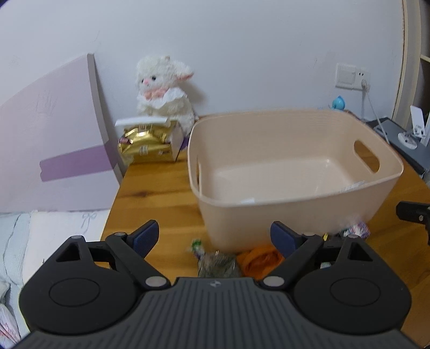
> Pick the farther one: the spot at (341,32) or the pink board near (51,150).
The pink board near (51,150) is the more distant one.
> how much farther is the gold packet box near (146,146) compared to the beige plastic bin near (295,215)
Use centimeters.
By about 23.3 cm.
> Length of the straight line joining the beige plastic bin near (295,215) and the pink board near (51,150) (centimeters)?
Just about 75.8 cm.
> At what distance from the camera does the white plush rabbit near (164,91) appear (centimeters)?
I'd say 45.8 cm.
> I'm wondering how far the gold packet box near (146,146) is from the white plush rabbit near (164,91). Use centimeters.
My estimate is 15.1 cm.
> Work out whether the spot at (251,120) or the spot at (328,37) is the more distant one.
The spot at (328,37), it's more distant.
